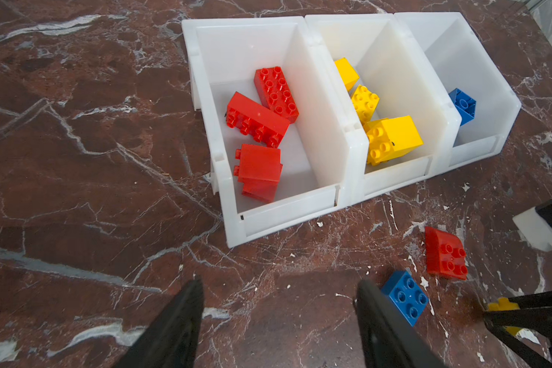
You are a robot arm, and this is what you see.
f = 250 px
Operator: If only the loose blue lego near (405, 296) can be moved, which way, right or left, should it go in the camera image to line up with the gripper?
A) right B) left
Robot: B)
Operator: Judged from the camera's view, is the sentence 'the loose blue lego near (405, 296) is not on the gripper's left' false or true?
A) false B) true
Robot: B)
